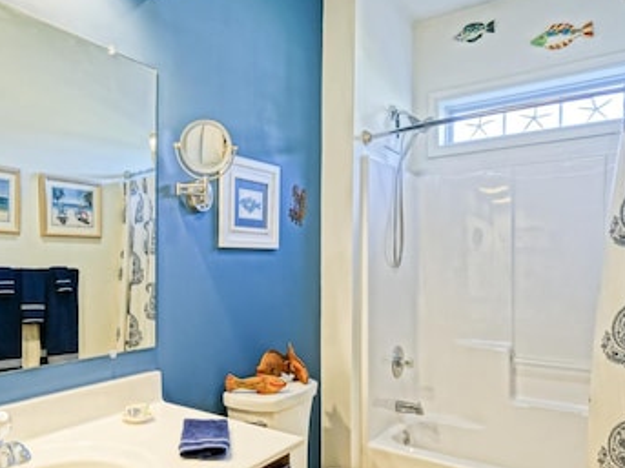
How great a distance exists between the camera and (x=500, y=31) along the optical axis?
2.96m

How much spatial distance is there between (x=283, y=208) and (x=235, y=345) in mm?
649

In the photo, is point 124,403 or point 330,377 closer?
point 124,403

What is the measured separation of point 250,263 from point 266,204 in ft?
0.85

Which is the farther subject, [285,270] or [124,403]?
[285,270]

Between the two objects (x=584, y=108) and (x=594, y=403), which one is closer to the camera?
(x=594, y=403)

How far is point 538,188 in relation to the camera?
9.26ft

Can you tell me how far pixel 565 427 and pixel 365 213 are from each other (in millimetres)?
1432

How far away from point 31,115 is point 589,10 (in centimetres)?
270

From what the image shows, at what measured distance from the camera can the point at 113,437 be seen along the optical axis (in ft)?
3.75

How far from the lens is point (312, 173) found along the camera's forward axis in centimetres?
243

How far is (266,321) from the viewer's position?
6.67ft

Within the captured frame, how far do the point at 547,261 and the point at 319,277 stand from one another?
1.19m

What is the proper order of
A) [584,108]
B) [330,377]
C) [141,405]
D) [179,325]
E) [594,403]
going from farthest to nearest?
[584,108]
[330,377]
[594,403]
[179,325]
[141,405]

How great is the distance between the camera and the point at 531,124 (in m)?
2.92

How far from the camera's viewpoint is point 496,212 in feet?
9.46

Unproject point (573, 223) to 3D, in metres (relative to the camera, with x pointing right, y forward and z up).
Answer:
(1.25, 2.74, 0.04)

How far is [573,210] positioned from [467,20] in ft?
3.90

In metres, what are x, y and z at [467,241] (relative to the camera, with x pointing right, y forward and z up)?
(0.82, 2.93, -0.06)

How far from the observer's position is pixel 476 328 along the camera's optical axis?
9.36 feet

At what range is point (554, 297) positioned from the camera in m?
2.74

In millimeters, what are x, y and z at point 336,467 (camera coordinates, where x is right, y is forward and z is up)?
(101, 2337, -1125)

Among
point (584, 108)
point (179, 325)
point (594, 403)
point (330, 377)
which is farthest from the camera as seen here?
point (584, 108)
